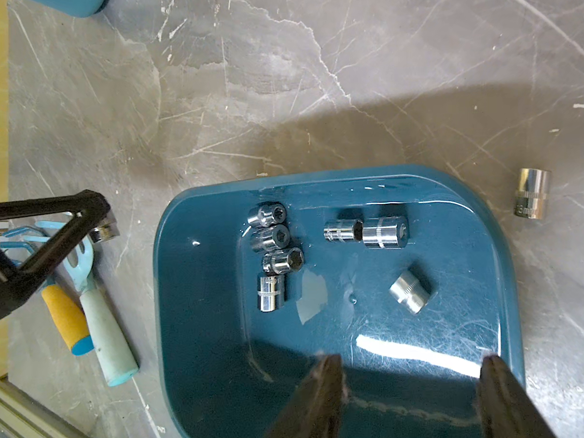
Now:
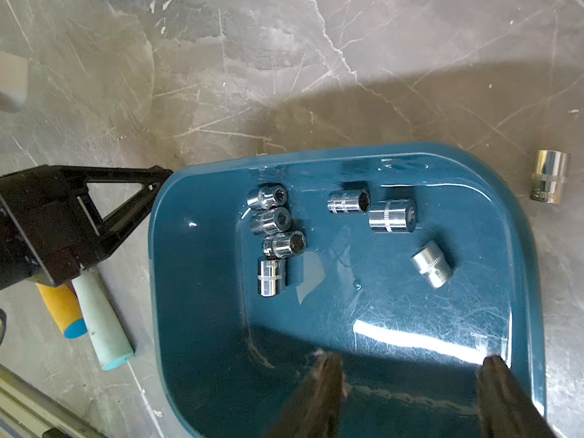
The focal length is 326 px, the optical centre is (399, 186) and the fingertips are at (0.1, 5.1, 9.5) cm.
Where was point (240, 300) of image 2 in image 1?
[240, 315]
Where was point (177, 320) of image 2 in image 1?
[181, 335]
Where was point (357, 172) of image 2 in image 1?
[351, 191]
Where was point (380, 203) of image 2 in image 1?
[373, 220]
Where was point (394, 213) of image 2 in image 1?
[386, 229]
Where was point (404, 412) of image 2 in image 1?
[399, 424]
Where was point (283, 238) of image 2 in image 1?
[282, 255]
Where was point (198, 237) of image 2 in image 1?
[200, 254]
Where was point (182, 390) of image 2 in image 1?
[184, 404]
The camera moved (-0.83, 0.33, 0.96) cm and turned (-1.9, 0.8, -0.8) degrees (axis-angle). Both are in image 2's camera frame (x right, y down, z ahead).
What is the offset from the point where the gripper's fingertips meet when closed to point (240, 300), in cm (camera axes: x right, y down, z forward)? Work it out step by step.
In image 1: (240, 315)
Lens distortion: small
With the camera's turn undone = (240, 315) rotated by (1.9, -0.8, 0.8) degrees = (235, 301)
Disparity in x = 235 - 240 = -5 px, too small to triangulate
Estimated depth ≈ 26.7 cm
Right of the camera ≈ -13.1 cm
Down from the camera ≈ 8.7 cm
From the fingertips = (right, down, depth) - fingertips = (-13.1, 8.7, 26.7) - (0.1, 5.1, 9.5) = (-13.2, 3.6, 17.2) cm
Between the fingers? no
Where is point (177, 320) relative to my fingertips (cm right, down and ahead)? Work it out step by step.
In image 1: (181, 335)
Lens distortion: small
With the camera's turn undone = (181, 335) rotated by (1.9, -0.8, 0.8) degrees = (176, 320)
Disparity in x = 176 - 177 = -1 px, too small to triangulate
Estimated depth ≈ 22.8 cm
Right of the camera ≈ -15.6 cm
Down from the camera ≈ 8.7 cm
From the fingertips = (right, down, depth) - fingertips = (-15.6, 8.7, 22.8) - (0.1, 5.1, 9.5) = (-15.7, 3.6, 13.3) cm
Between the fingers? no
